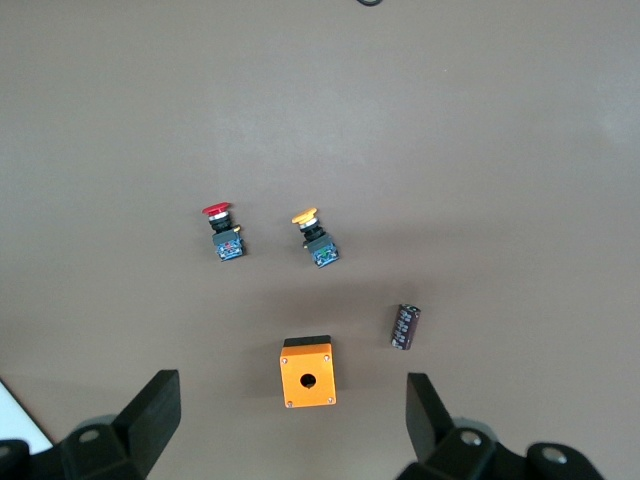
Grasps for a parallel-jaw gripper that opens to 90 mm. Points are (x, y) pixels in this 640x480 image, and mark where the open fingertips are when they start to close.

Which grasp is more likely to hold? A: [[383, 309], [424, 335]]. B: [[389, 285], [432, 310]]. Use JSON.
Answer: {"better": "A", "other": "slips"}

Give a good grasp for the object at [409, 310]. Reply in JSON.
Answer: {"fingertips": [[388, 320], [419, 328]]}

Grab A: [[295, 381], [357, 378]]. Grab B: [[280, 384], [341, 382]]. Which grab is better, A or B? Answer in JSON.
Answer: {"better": "B", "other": "finger_hits_object"}

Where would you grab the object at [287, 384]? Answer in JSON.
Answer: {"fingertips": [[278, 372], [340, 366]]}

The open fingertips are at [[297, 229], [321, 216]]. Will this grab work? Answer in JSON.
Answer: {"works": true}

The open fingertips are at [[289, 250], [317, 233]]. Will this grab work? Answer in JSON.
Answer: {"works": false, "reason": "finger_hits_object"}

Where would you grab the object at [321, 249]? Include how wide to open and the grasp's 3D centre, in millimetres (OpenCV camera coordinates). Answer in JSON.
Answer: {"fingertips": [[304, 254], [322, 214]], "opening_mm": 64, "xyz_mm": [-13, -10, 556]}

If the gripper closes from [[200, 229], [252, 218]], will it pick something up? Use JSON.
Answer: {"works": true}

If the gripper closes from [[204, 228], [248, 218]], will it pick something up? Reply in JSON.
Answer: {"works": true}

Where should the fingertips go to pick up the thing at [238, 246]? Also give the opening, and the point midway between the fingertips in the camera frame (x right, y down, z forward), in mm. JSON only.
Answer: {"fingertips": [[208, 235], [246, 223]], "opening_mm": 59, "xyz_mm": [-136, -17, 556]}

